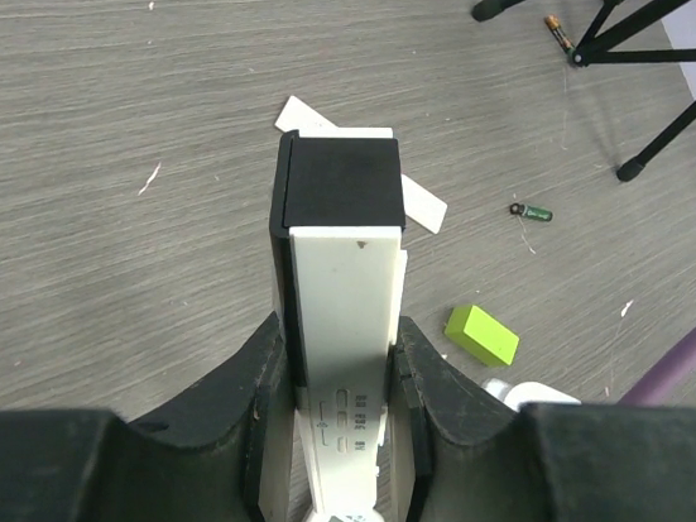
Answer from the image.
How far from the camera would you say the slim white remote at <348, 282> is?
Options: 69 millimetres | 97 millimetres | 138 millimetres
97 millimetres
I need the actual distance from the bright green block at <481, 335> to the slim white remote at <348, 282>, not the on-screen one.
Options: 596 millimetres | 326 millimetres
326 millimetres
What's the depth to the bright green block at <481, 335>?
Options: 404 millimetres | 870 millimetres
404 millimetres
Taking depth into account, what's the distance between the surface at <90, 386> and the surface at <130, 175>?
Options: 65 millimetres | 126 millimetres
126 millimetres
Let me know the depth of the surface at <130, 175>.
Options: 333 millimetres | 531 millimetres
333 millimetres
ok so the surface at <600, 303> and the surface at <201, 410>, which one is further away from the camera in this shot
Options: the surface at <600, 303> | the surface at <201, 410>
the surface at <600, 303>
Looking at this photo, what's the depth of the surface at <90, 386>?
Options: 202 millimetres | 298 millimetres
298 millimetres
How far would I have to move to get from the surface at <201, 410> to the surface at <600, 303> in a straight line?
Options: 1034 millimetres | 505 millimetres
505 millimetres
